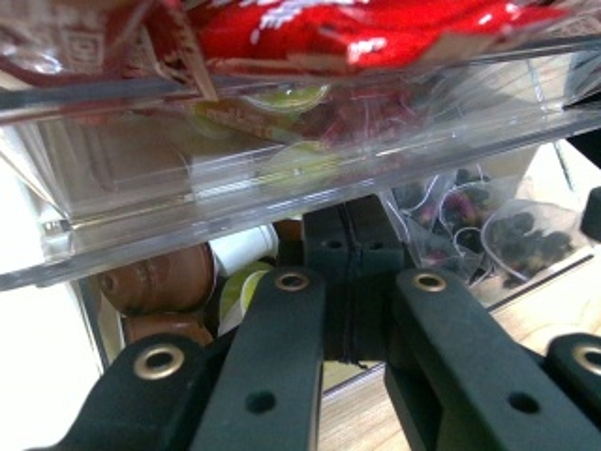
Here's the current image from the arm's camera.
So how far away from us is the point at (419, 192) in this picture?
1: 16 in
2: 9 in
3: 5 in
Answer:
2: 9 in
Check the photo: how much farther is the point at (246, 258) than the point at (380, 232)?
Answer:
4 in
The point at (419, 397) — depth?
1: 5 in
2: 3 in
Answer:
2: 3 in
